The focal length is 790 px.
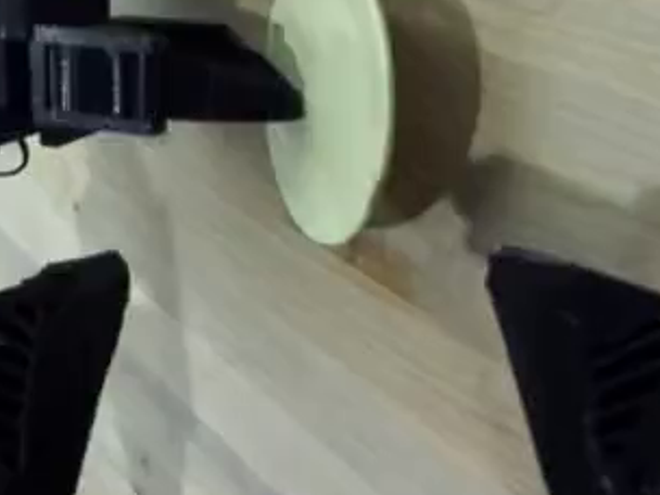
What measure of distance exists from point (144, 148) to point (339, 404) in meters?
0.179

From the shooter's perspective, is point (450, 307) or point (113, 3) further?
point (113, 3)

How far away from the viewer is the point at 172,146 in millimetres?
416

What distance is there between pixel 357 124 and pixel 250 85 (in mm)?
52

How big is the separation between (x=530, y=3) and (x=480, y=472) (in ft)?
0.586

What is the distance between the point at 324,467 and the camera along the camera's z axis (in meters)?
0.381

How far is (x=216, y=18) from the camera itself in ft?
1.230

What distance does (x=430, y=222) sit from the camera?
31.1 centimetres

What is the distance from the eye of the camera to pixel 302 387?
0.380m

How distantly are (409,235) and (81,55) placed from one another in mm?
145

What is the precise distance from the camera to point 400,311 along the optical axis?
0.330 m

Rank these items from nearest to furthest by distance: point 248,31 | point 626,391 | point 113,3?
point 626,391
point 248,31
point 113,3

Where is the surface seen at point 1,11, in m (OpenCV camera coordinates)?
(-0.123, -0.088, 0.290)

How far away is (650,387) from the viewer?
6.66 inches

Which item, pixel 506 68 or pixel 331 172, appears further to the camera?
pixel 331 172

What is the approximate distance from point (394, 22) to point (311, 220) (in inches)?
3.32

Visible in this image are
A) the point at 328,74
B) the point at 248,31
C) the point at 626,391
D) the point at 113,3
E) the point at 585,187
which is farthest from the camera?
the point at 113,3

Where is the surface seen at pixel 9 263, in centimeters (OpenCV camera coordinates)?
(-23.5, 1.2, 57.5)

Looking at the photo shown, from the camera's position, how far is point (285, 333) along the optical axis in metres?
0.382

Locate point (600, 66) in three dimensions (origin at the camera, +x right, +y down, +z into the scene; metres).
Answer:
(0.087, -0.058, 0.256)

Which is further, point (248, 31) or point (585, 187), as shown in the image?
point (248, 31)

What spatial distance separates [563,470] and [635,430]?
0.018m

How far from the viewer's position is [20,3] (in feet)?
0.949
